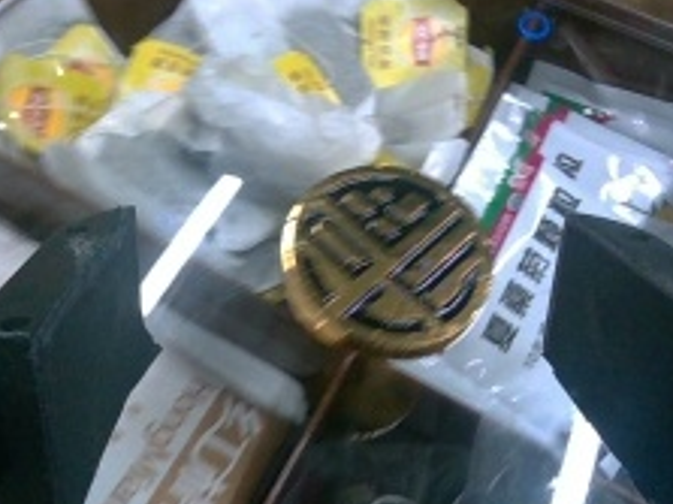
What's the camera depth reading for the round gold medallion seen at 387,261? ~10.1cm.
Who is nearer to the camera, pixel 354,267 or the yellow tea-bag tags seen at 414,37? Pixel 354,267.
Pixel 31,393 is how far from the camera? ~6.8cm.
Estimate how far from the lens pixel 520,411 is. ~14.7cm.
